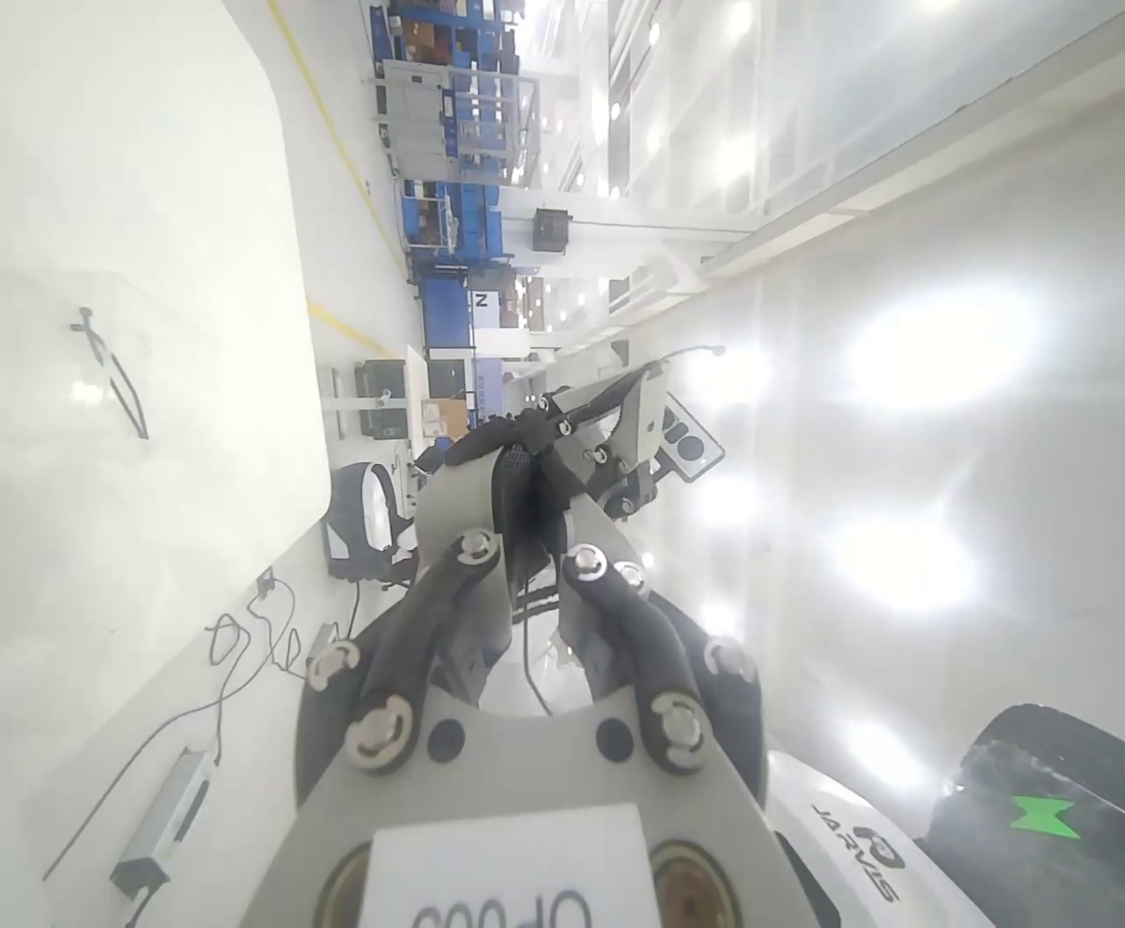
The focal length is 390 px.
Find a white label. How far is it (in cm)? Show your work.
Location: (576, 868)
Endpoints: (370, 866), (649, 866)
Size in the image = 649 - 370 = 279 px
Physical size: about 3.4 cm
Distance = focal length * physical size / size in the image = 390 * 3.4 / 279 = 4.8 cm
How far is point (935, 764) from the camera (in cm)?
314.8
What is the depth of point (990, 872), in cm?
38.3
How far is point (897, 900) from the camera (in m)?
0.30
